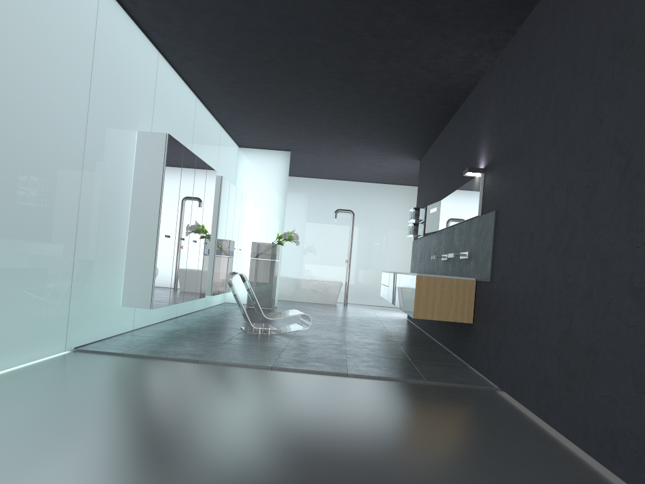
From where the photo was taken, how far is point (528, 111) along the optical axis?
5.42 metres

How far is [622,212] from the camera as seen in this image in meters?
3.42

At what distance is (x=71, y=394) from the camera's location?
4080 mm

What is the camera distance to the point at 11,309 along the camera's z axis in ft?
15.2

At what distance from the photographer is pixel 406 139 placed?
37.3ft

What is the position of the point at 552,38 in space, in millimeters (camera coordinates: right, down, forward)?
(2027, -1901, 4917)

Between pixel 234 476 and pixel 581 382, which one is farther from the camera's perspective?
pixel 581 382

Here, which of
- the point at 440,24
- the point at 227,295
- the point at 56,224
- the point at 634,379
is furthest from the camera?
the point at 227,295

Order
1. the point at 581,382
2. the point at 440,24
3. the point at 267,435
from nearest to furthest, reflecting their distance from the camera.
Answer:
the point at 267,435
the point at 581,382
the point at 440,24

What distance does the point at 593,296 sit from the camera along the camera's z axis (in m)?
3.72

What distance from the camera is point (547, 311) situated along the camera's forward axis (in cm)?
450

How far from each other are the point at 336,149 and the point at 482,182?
636cm

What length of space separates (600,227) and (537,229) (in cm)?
120

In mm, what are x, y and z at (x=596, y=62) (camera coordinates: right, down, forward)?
(1951, -1369, 3982)

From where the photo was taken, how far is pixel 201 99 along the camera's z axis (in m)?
9.74

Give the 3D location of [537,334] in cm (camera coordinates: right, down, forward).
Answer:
(180, 67, 468)

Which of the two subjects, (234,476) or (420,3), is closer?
(234,476)

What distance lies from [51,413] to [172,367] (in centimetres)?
180

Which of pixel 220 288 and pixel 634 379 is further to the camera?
pixel 220 288

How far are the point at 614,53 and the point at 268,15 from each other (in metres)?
3.78

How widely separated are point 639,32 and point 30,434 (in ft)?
14.1

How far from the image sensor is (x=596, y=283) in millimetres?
3693

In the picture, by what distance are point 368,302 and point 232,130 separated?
747cm
